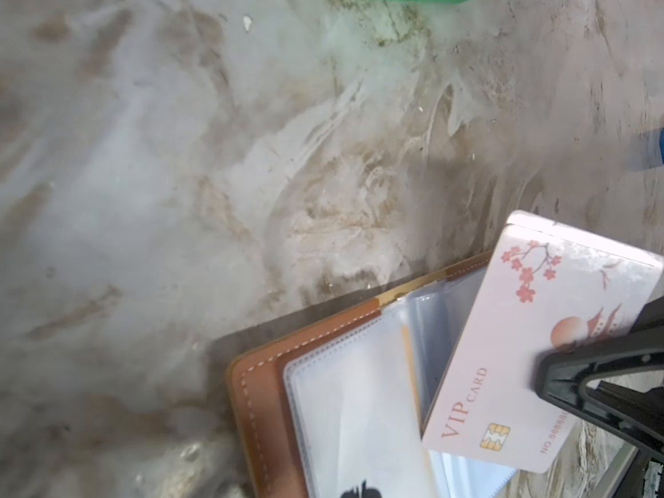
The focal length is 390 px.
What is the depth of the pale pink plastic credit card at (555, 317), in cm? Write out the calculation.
True size ≈ 9.0 cm
Edge pixels: (497, 463), (590, 233)
Apparent size = √((590 - 497)² + (463 - 233)²) = 248 px
Distance = focal length × true size / apparent size = 390 × 9.0 / 248 = 14.2 cm
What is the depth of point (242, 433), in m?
0.105
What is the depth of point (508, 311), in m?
0.132
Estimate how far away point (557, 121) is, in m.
0.249
